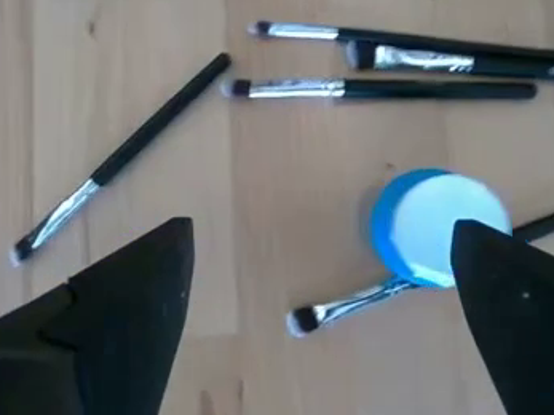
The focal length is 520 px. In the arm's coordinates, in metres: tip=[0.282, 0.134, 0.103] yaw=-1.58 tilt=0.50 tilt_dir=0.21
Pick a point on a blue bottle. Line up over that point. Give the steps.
Blue bottle: pixel (439, 227)
Going straight down, the gripper lands at: (337, 229)
Offset right in the image ≈ 0.026 m
Offset up in the image ≈ 0.003 m
Image right, in the arm's axes = (cos(yaw), sin(yaw)) = (cos(-1.58), sin(-1.58)) = (-0.009, -1.000)
Image up, in the arm's axes = (-sin(yaw), cos(yaw)) = (1.000, -0.009)
Move = offset right * image right + offset up * image up = 0.026 * (-0.009, -1.000) + 0.003 * (1.000, -0.009) = (0.003, -0.026) m
New position = tip + move = (0.282, 0.134) + (0.003, -0.026) = (0.285, 0.108) m
Distance to move = sqrt(0.003^2 + (-0.026)^2) = 0.026 m
Lined up before the move (within 0.02 m)? 0.026 >= 0.02, so no
